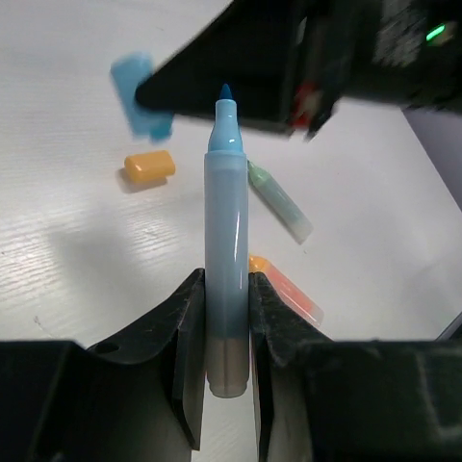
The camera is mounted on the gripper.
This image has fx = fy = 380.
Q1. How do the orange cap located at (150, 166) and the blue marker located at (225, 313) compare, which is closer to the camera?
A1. the blue marker

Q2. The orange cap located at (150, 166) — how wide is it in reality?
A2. 22 mm

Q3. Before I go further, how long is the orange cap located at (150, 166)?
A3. 41 mm

